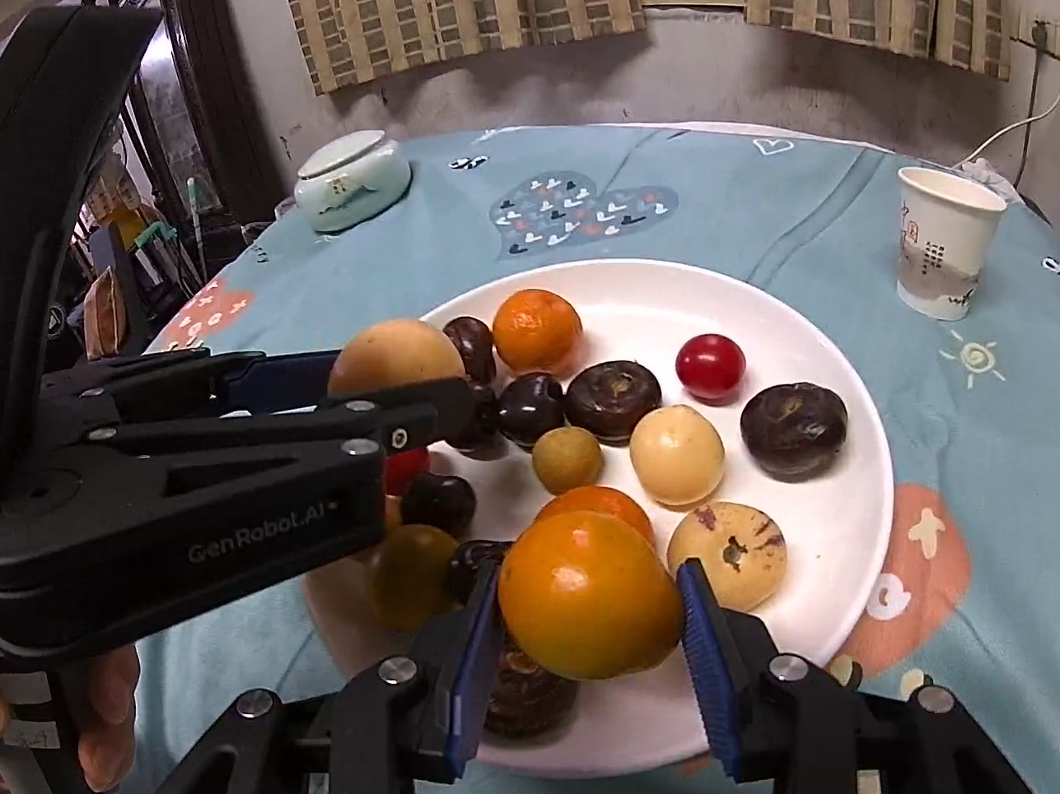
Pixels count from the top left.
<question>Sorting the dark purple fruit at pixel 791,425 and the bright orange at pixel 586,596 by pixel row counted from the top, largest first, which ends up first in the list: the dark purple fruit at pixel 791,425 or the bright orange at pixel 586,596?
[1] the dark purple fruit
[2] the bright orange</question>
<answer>2</answer>
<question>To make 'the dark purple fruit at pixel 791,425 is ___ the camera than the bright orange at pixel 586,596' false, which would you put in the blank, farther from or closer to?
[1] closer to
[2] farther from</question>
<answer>1</answer>
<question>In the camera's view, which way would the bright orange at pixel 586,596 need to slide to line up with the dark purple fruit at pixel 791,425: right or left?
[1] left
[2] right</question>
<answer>2</answer>
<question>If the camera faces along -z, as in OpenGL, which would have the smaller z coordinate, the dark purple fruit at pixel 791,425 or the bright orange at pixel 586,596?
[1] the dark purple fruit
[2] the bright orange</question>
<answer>1</answer>
